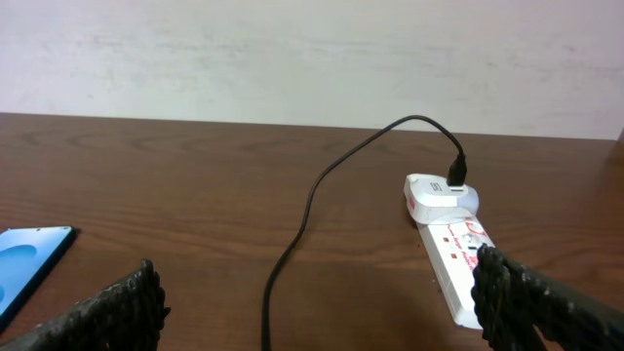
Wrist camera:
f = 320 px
### To center the gripper on the phone, go left or right?
left

### How far forward along the gripper's pointing direction does the phone sit relative to the gripper's fingertips (mm)? Digits only.
182

